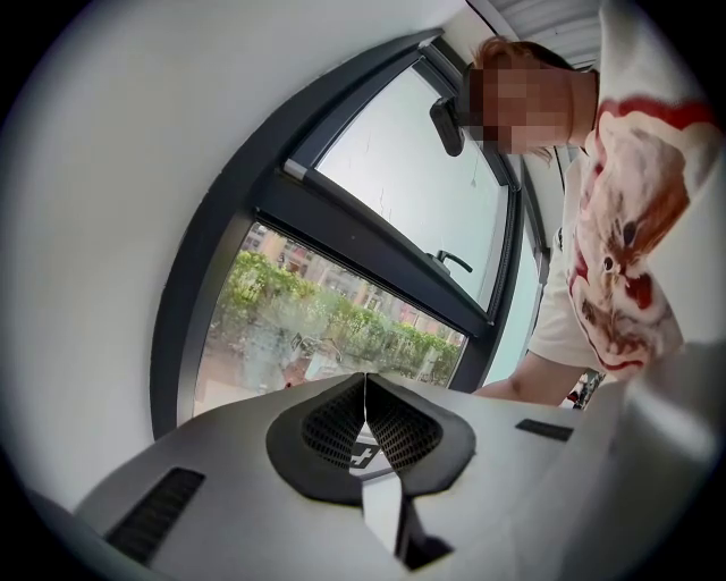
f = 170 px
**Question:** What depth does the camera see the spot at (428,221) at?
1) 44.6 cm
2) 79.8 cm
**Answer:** 1

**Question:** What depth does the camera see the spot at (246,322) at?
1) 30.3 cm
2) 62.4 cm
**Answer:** 1

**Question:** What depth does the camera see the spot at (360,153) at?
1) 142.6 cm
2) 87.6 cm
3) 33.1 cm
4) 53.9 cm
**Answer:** 3

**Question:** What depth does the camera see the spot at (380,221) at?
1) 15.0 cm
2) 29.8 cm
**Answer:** 2

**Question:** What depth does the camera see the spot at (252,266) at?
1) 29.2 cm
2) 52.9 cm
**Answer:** 1

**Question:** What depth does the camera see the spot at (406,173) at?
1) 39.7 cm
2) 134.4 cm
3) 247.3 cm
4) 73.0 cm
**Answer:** 1

